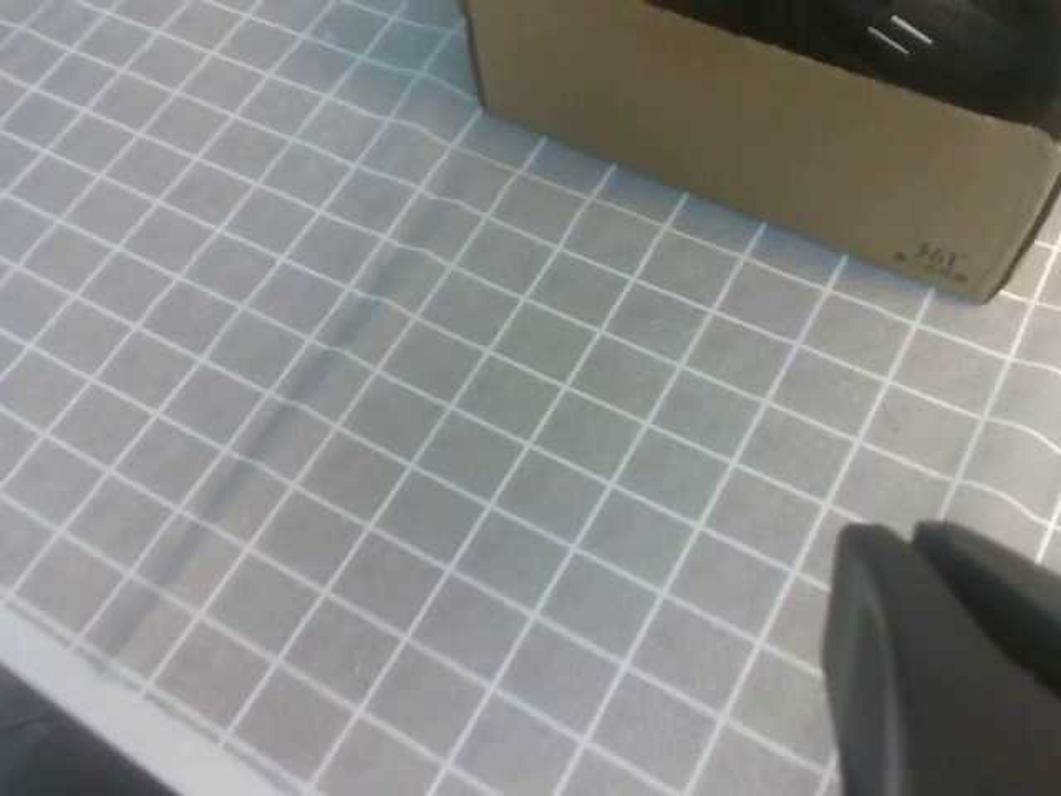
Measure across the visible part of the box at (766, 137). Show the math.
True span ≈ 30.7 cm
Edge pixels: (471, 41), (1038, 225)
Span in pixels = √((1038 − 471)² + (225 − 41)²) = 596 px
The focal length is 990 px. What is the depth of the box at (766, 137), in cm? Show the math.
Depth = focal length × true span ÷ span in pixels = 990 × 30.7 ÷ 596 = 51.0 cm
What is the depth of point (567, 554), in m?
0.49
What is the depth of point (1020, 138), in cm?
42.1
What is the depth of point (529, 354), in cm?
54.3
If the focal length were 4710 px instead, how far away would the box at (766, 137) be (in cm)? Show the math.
Depth = focal length × true span ÷ span in pixels = 4710 × 30.7 ÷ 596 = 242.6 cm
